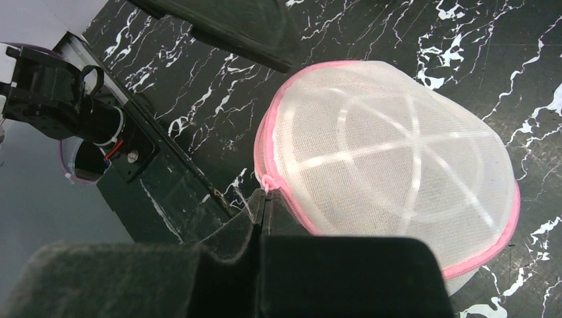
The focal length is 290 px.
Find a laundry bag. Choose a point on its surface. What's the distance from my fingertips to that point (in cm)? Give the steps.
Where the fingertips would meet: pixel (266, 196), depth ≈ 14.9 cm
Laundry bag: pixel (383, 161), depth ≈ 15.1 cm
Ahead = object depth − fingertip depth = 15.1 − 14.9 = 0.2 cm
Right of the fingertips ≈ 6.1 cm
Down from the fingertips ≈ -1.8 cm
Distance = √(ahead² + right² + down²) = √(0.2² + 6.1² + (-1.8)²) = 6.4 cm
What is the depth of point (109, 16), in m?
0.555
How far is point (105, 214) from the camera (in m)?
0.409
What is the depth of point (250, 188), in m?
0.333
